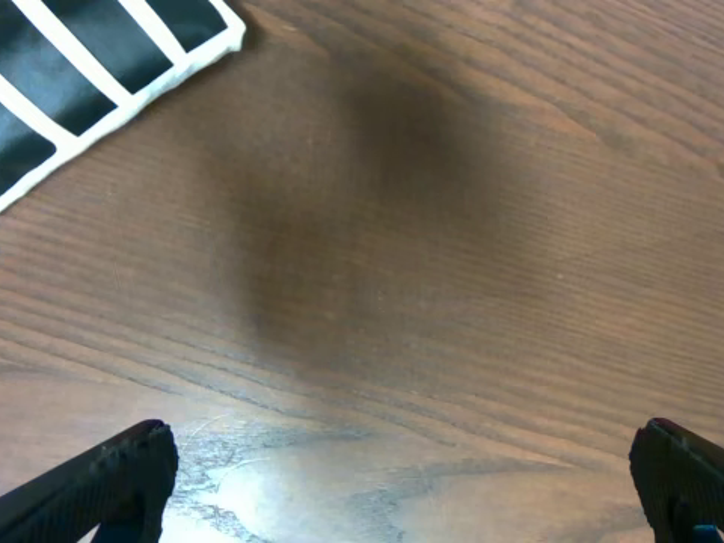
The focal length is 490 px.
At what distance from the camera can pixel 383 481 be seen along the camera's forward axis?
0.237 metres

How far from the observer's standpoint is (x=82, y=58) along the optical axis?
0.195 m

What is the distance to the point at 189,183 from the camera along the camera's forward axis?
24.3 cm

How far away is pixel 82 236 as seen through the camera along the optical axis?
0.770 feet

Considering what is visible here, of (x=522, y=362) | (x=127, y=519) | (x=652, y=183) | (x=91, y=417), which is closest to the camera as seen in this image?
(x=127, y=519)

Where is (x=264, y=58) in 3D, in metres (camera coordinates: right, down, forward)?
(-0.049, -0.109, 0.255)

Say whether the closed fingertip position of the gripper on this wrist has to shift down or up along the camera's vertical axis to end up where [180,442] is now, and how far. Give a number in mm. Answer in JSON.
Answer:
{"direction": "down", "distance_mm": 44}

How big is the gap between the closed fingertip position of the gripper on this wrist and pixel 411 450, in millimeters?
156

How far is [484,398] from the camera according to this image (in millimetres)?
248

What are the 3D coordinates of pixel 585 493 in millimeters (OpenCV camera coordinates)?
(119, 118, 248)

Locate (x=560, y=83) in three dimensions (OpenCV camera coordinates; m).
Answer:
(0.116, -0.109, 0.275)

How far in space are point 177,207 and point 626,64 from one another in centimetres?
26.8

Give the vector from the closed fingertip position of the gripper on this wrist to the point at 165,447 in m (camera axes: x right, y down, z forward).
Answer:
(-0.045, -0.001, 0.001)

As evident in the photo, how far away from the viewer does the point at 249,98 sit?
0.252m

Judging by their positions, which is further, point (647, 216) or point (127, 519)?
point (647, 216)

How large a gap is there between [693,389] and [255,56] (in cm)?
30.1

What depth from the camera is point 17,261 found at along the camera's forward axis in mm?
230

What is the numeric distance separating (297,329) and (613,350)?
0.171 metres

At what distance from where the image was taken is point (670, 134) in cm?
28.0

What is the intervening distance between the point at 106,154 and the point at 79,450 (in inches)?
5.28

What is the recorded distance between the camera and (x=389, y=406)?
0.793 feet

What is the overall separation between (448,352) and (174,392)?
132 mm

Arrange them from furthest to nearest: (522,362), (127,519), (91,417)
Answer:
(522,362) → (91,417) → (127,519)

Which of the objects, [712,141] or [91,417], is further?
[712,141]

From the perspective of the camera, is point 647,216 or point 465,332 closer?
point 465,332

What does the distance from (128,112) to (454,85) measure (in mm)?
162

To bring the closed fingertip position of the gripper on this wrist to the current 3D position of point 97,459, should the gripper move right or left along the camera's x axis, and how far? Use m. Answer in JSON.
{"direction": "left", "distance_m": 0.048}
